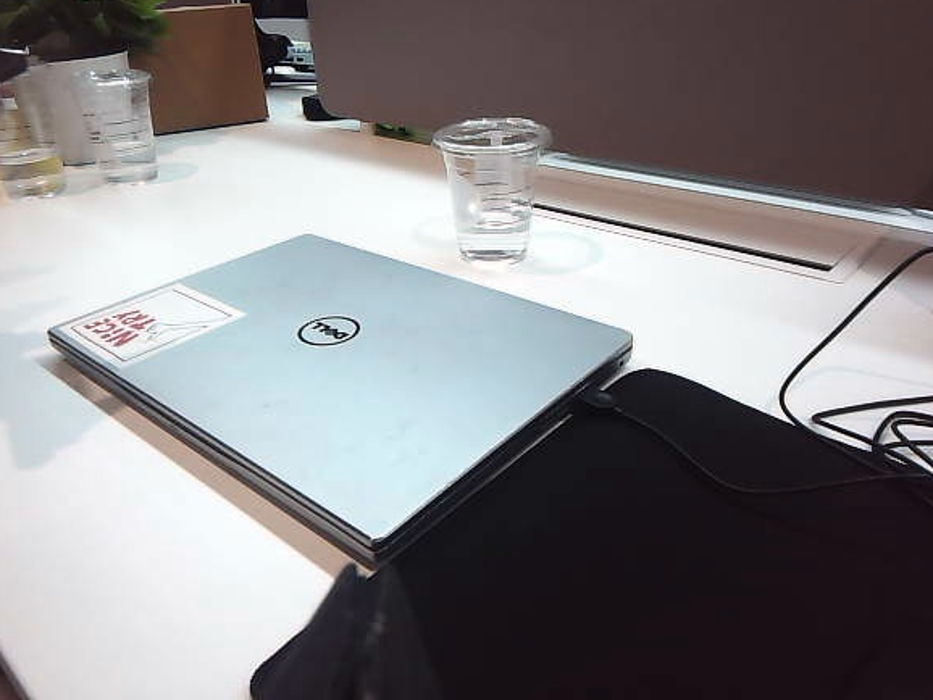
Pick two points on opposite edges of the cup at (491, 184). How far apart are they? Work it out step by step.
Physical span ≈ 12.1 cm
Endpoints: (491, 118), (491, 262)
Span in pixels = 262 − 118 = 144 px
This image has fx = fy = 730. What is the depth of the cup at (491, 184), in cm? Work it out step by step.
Distance from the camera = focal length × physical span ÷ span in pixels = 730 × 12.1 ÷ 144 = 61.3 cm
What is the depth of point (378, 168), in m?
0.92
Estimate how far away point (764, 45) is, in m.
0.66
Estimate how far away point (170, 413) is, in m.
0.41
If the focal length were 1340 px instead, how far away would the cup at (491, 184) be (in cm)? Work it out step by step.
Distance from the camera = focal length × physical span ÷ span in pixels = 1340 × 12.1 ÷ 144 = 112.6 cm
